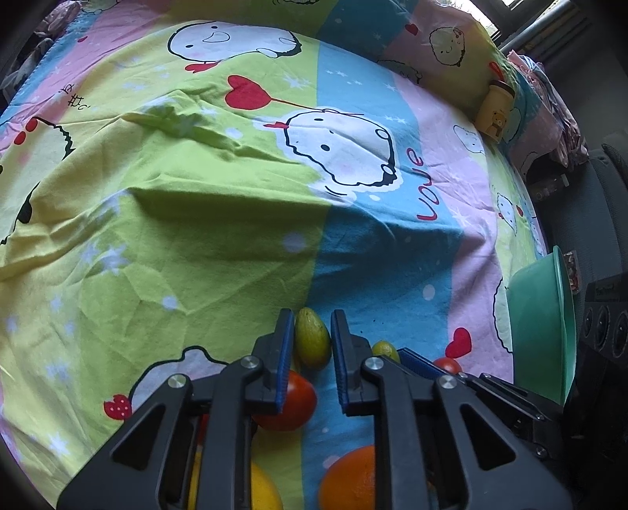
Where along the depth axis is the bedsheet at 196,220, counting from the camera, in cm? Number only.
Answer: 9.9
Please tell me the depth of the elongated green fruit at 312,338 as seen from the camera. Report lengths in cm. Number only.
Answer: 11.2
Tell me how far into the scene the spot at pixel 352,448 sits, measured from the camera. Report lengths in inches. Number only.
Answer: 4.3
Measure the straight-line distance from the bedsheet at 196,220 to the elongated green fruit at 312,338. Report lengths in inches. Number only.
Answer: 3.1
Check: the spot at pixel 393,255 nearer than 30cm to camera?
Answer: Yes
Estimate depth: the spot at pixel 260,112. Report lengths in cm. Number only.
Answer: 15.5
